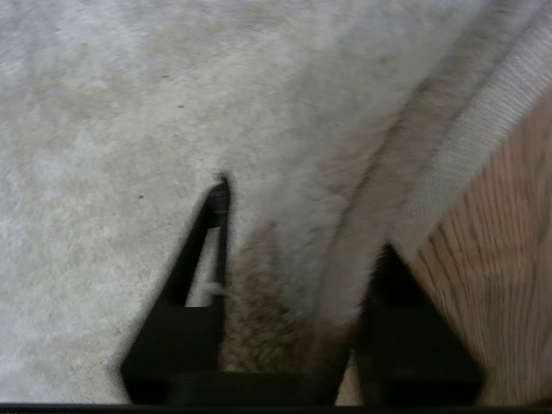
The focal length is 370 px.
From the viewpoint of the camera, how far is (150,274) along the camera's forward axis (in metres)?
0.36

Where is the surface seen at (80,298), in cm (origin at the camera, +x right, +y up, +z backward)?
(-20.2, -9.5, -36.7)

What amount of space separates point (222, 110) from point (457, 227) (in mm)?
284

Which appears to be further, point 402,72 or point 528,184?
point 528,184

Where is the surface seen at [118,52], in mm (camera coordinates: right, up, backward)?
(-115, 113, -264)

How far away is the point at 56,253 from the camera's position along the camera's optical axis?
0.34 metres

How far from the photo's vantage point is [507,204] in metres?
0.41

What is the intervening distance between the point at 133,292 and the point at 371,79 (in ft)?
0.98

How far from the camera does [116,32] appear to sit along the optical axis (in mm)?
258

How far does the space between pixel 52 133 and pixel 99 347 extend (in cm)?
24.4

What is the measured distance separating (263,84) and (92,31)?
129 millimetres

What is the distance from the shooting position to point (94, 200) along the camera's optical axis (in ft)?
1.05

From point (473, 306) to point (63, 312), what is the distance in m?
0.48

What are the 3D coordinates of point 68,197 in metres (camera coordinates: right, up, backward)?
(-0.184, 0.008, -0.317)

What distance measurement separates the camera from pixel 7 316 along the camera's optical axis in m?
0.37

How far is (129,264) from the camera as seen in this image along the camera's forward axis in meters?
0.35

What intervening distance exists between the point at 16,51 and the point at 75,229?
15.4cm

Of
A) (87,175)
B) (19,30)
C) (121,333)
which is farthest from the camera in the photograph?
(121,333)

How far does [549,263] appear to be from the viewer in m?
0.45

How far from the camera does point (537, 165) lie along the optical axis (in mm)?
390

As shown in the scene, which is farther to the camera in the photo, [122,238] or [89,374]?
[89,374]

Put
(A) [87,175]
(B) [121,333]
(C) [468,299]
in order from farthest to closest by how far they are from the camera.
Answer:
1. (C) [468,299]
2. (B) [121,333]
3. (A) [87,175]

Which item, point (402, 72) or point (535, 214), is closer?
point (402, 72)
